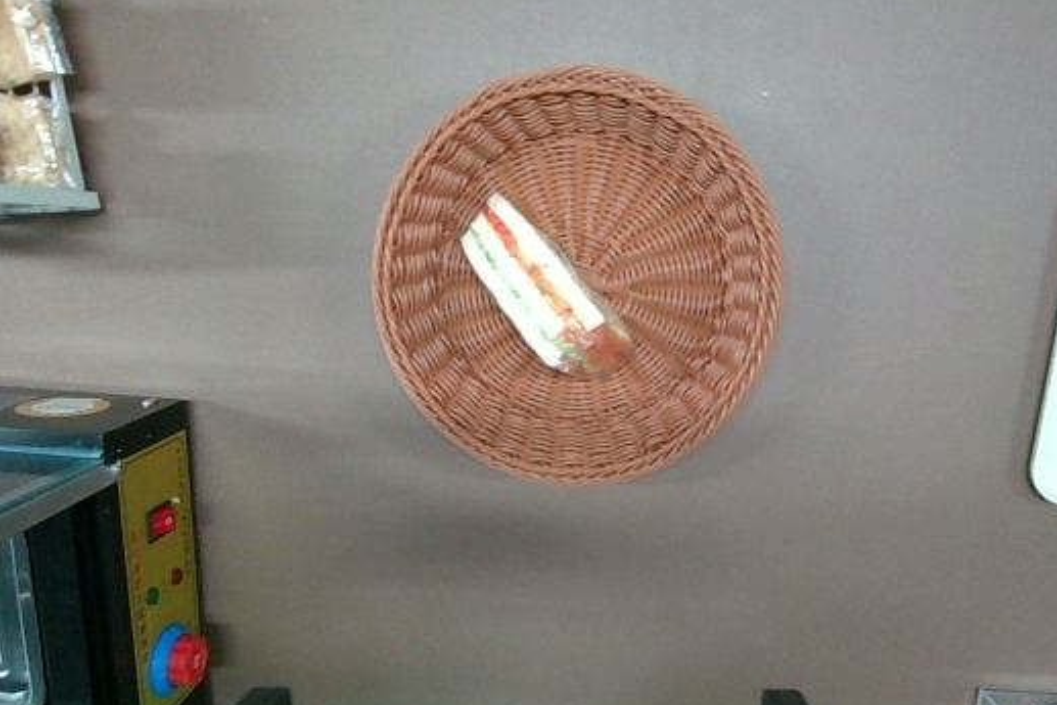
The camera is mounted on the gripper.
The sandwich width, in m? Answer in a sentence.
For the sandwich, the width is 0.053 meters.
Is the sandwich or the round reddish-brown wicker basket the nearer one? Answer in a sentence.
Of the sandwich and the round reddish-brown wicker basket, the lower depth value goes to the sandwich.
the round reddish-brown wicker basket, width
Give it in m. Answer in a sentence.
Side to side, the width of the round reddish-brown wicker basket is about 0.292 meters.
